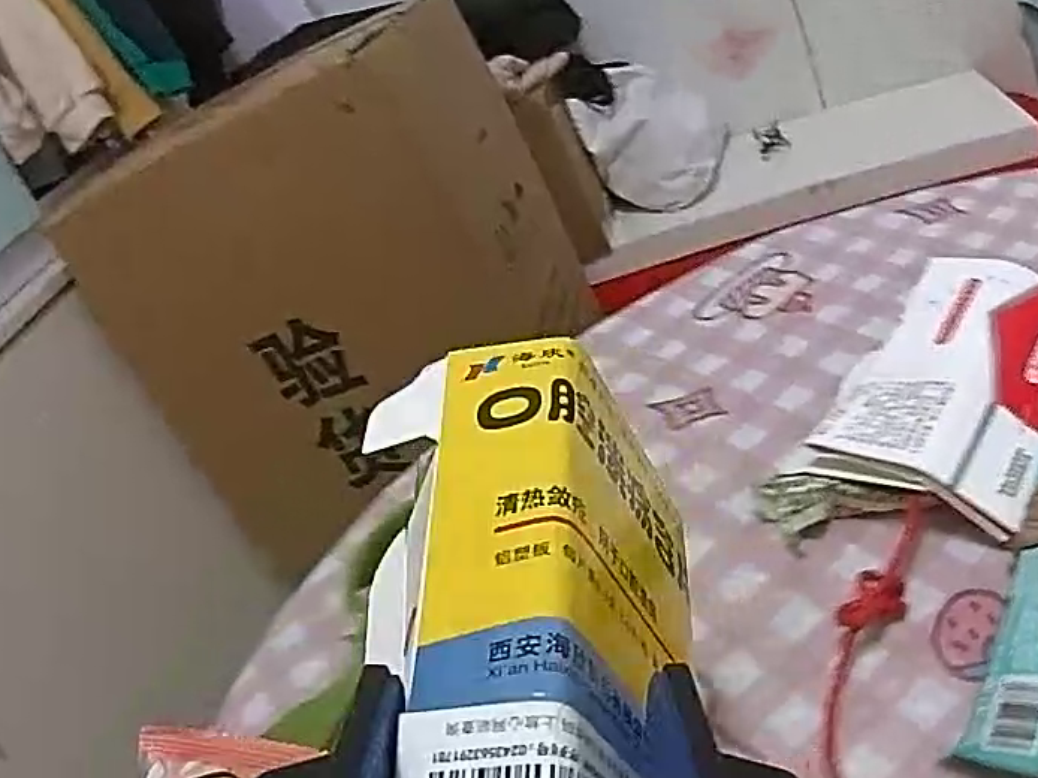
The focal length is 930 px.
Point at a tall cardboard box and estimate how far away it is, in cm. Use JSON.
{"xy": [343, 225], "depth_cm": 86.0}
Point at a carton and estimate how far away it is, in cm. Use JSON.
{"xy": [534, 588], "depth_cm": 11.8}
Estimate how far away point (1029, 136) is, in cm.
106.3
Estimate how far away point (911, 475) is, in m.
0.24
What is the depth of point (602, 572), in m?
0.13
